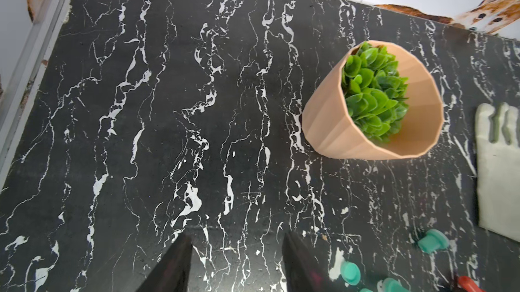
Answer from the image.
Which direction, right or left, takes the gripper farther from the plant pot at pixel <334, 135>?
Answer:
left
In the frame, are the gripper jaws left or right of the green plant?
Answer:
left
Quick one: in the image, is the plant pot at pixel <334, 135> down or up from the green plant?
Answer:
down
